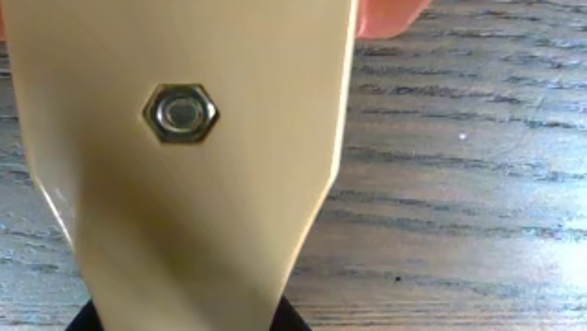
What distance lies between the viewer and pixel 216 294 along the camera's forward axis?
0.074 m

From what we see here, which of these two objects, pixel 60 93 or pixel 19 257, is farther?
pixel 19 257

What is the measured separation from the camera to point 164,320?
0.075 metres

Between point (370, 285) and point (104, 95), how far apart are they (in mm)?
57

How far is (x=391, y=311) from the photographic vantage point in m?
0.102

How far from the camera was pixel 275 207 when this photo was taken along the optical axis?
0.222ft

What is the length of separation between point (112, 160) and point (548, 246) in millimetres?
68

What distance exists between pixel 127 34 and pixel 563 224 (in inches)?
2.80

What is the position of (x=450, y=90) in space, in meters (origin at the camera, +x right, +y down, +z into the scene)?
(0.020, -0.010, 0.082)

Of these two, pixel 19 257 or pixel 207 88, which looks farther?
pixel 19 257

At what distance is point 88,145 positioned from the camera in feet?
0.198

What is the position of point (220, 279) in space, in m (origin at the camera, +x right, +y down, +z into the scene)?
(-0.009, 0.013, 0.072)

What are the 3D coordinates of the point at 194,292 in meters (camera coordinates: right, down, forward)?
(-0.012, 0.015, 0.073)

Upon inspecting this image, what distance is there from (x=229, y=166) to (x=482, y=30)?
1.45 inches

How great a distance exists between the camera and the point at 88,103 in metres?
0.058

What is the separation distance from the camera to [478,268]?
0.099 meters

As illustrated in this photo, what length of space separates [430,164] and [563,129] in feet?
0.058

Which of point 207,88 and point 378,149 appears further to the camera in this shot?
point 378,149

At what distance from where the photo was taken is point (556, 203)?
94mm

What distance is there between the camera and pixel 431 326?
10.5 centimetres

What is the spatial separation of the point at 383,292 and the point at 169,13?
0.204ft
